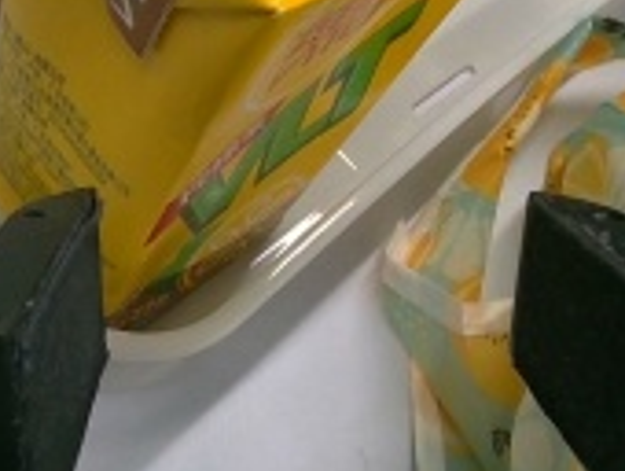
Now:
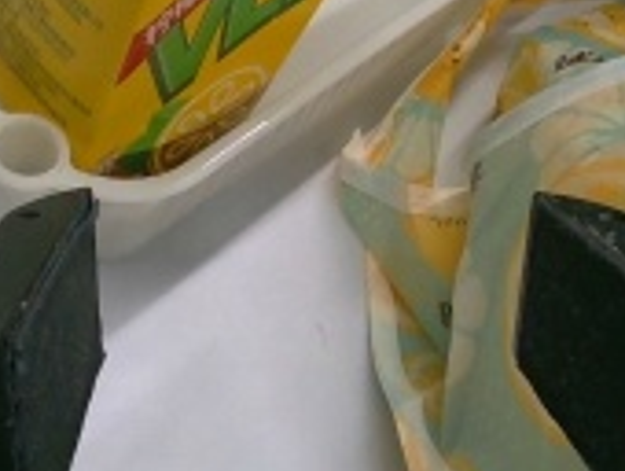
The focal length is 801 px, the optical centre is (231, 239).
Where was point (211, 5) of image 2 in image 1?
[251, 148]
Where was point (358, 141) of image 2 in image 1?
[401, 234]
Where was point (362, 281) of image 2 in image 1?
[406, 396]
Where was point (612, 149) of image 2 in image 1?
out of view
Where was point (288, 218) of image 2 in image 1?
[326, 326]
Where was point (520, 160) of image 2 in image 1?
hidden
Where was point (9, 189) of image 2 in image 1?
hidden
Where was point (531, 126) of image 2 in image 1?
hidden
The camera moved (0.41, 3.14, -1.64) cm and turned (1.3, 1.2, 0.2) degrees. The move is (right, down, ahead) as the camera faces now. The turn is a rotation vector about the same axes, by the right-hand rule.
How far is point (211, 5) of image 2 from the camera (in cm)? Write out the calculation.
In image 1: (251, 148)
Lens distortion: small
Corrected for the turn = (251, 148) rotated by (-1.3, -1.2, -0.2) degrees = (234, 166)
Disparity in y = 166 - 5 = 161 px
Pixels from centre = 166 - 239 = -73 px
Depth = (focal length · move down - pixels from centre · move ahead) / disparity = (801 · 3.14 - (-73) · (-1.64)) / 161 = (2515.14 - 119.72) / 161 = 2395.42 / 161 = 14.9 cm
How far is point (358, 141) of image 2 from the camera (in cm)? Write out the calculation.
In image 1: (401, 234)
Lens distortion: small
Corrected for the turn = (401, 234) rotated by (-1.3, -1.2, -0.2) degrees = (384, 252)
Disparity in y = 252 - 141 = 111 px
Pixels from centre = 252 - 239 = 13 px
Depth = (focal length · move down - pixels from centre · move ahead) / disparity = (801 · 3.14 - 13 · (-1.64)) / 111 = (2515.14 - (-21.32)) / 111 = 2536.46 / 111 = 22.9 cm
